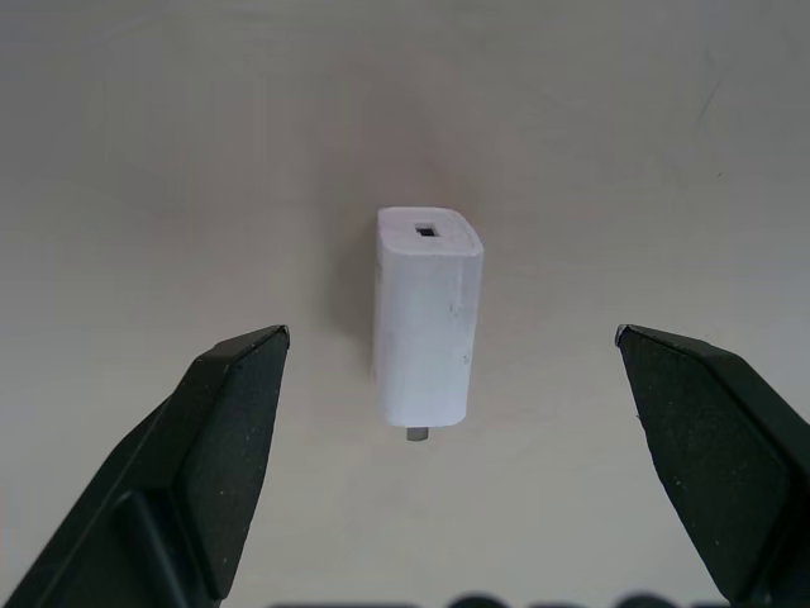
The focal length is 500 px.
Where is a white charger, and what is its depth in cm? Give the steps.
Pixel: (427, 314)
Edge pixels: (375, 321), (476, 324)
Size in pixels = √((476 − 375)² + (324 − 321)²) = 101 px
Actual size ≈ 2.6 cm
Distance from the camera = focal length × actual size ÷ size in pixels = 500 × 2.6 ÷ 101 = 12.9 cm
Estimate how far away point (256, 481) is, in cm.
8.2
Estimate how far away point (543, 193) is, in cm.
14.5
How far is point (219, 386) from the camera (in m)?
0.070
